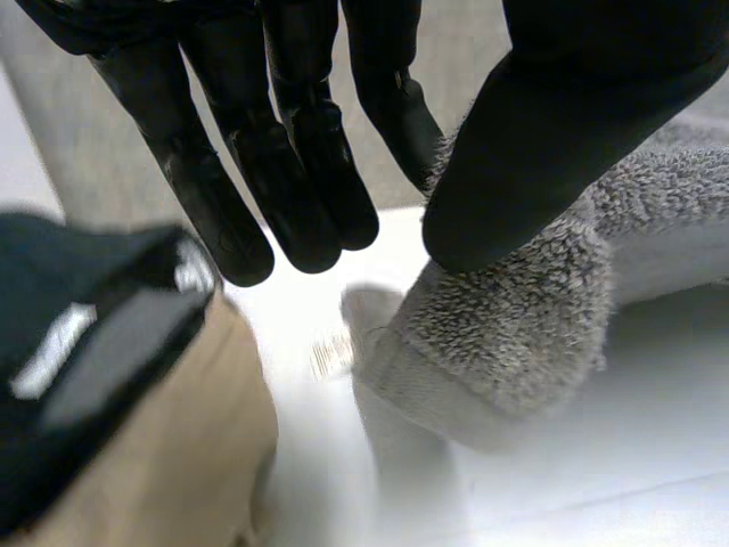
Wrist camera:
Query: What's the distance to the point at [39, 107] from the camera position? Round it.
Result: 59 centimetres
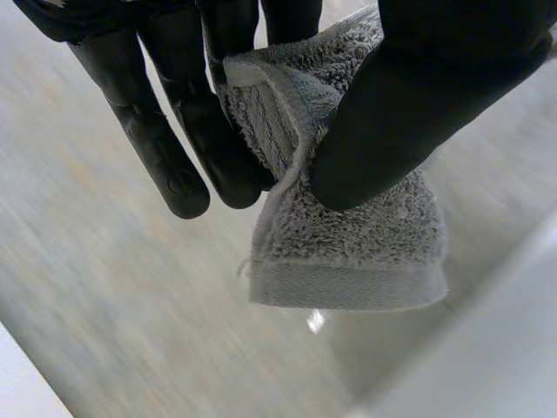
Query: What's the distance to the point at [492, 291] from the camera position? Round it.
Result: 57 centimetres
